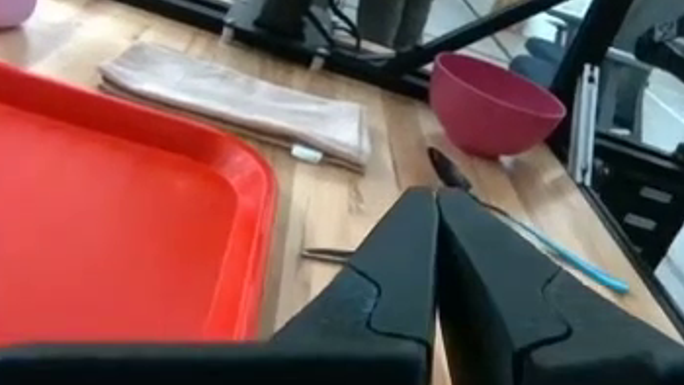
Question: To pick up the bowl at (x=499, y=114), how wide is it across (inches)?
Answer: About 5.2 in

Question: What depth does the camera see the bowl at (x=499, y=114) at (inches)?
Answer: About 25.5 in

